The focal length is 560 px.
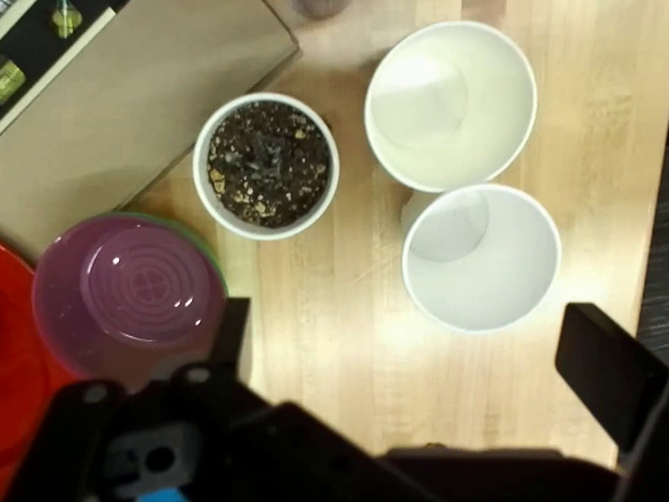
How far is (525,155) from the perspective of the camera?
35.9 centimetres

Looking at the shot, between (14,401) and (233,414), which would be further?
(14,401)

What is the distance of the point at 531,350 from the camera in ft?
1.307

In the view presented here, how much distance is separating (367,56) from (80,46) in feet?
0.559

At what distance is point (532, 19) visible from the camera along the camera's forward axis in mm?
336

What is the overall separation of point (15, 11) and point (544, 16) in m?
0.308

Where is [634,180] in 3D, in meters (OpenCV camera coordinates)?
(0.189, -0.045, 0.364)

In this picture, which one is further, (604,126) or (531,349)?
(531,349)

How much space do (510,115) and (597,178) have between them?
0.301 ft

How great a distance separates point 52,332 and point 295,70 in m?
0.219

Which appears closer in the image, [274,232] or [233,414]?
[233,414]

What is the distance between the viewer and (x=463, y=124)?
1.126ft

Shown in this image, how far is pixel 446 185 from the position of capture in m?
0.297

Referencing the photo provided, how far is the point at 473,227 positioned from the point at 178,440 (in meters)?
0.293

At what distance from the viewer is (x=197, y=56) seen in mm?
328

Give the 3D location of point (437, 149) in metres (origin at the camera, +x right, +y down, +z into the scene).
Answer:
(0.062, -0.061, 0.339)

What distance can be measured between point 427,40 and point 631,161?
15.6 cm

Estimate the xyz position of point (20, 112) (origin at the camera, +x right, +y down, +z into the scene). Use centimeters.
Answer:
(-19.3, -8.5, 33.4)

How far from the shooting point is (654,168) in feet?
1.183

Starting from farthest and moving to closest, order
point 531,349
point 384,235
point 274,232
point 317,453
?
point 531,349, point 384,235, point 274,232, point 317,453

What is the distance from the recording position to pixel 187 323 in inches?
14.94

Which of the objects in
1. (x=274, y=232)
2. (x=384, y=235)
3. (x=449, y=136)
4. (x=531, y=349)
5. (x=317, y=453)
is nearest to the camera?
(x=317, y=453)

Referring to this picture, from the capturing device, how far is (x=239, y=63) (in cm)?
33.0
